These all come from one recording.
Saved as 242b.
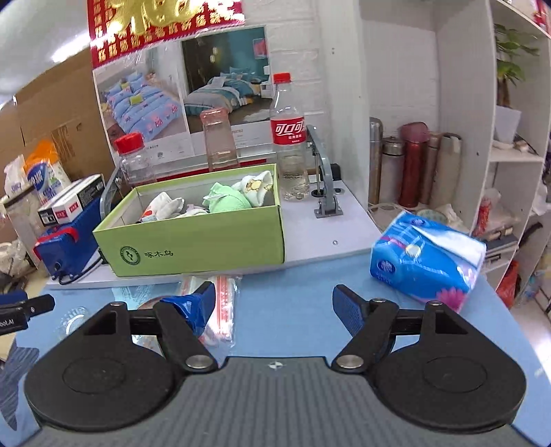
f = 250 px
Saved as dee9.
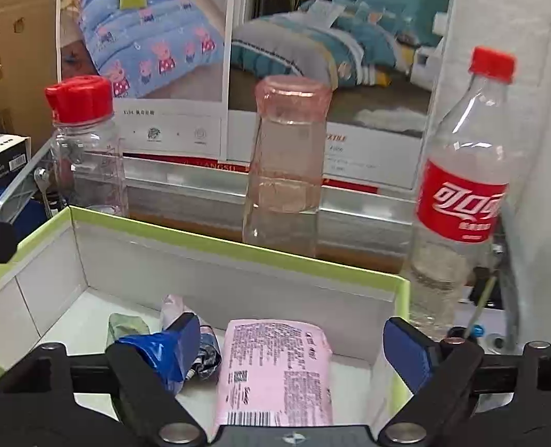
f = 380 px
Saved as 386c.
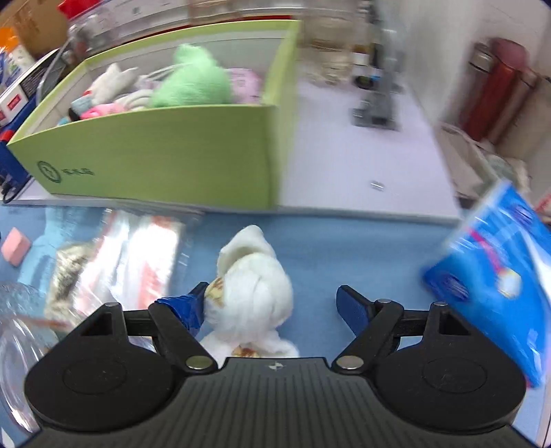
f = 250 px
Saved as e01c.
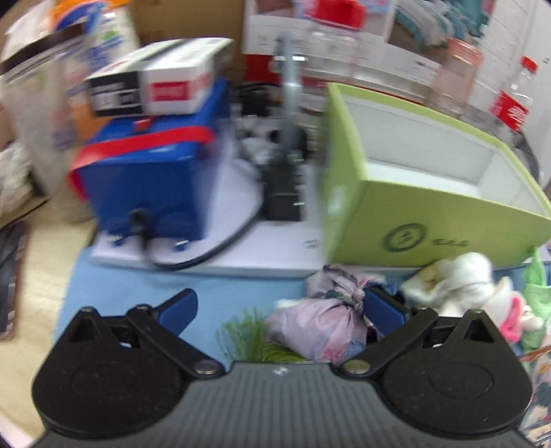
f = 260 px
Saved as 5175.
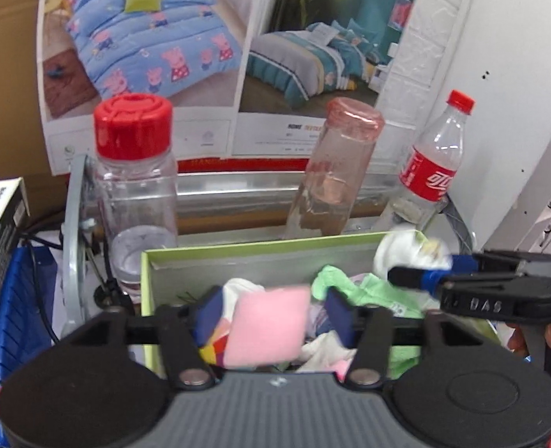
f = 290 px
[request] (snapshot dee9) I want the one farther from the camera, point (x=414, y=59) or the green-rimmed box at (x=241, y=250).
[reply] point (x=414, y=59)
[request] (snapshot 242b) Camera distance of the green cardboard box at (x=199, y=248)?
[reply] approx. 0.333 meters
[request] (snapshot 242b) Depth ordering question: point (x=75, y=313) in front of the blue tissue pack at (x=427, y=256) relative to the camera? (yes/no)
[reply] no
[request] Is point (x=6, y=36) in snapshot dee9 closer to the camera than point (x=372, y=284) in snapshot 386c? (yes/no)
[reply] no
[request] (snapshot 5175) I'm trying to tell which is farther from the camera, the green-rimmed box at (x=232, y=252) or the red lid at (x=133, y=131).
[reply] the green-rimmed box
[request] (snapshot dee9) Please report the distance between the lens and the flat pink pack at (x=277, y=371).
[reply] approx. 0.237 meters
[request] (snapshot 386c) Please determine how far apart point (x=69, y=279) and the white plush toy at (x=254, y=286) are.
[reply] approx. 0.162 meters
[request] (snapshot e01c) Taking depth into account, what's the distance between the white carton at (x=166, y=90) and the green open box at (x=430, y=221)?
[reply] approx. 0.221 meters
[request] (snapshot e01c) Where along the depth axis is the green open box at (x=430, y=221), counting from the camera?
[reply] approx. 0.167 meters
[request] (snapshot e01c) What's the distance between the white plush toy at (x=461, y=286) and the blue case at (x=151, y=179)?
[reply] approx. 0.229 meters
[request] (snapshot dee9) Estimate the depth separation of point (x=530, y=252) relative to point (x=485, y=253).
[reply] approx. 0.071 meters
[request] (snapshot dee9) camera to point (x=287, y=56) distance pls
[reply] approx. 0.341 meters
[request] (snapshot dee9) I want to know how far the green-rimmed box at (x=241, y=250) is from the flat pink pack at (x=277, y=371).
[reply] approx. 0.087 meters
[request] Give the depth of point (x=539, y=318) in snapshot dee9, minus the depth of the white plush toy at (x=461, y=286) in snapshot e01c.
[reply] 0.139 meters
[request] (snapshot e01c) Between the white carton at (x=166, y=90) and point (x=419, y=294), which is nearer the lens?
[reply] the white carton at (x=166, y=90)
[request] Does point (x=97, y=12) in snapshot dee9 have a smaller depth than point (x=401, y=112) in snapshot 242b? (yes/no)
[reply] yes
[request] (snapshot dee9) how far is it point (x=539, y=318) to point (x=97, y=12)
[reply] approx. 0.536 meters
